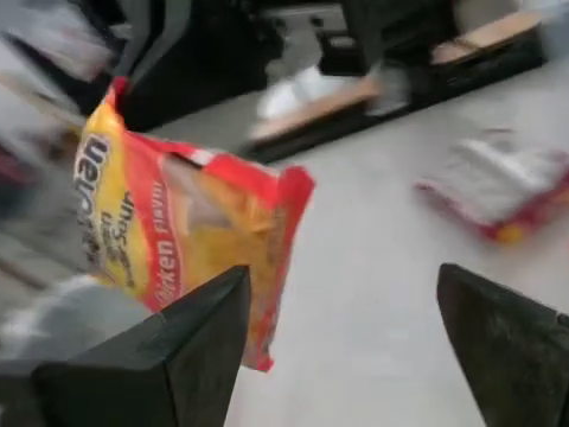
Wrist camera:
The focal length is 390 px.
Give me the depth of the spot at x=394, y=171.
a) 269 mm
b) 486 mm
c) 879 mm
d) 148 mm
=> b)
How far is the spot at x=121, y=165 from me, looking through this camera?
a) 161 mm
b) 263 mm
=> a)
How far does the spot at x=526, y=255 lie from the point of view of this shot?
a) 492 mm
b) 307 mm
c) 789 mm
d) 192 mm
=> b)
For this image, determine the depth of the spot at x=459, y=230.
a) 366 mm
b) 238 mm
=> a)
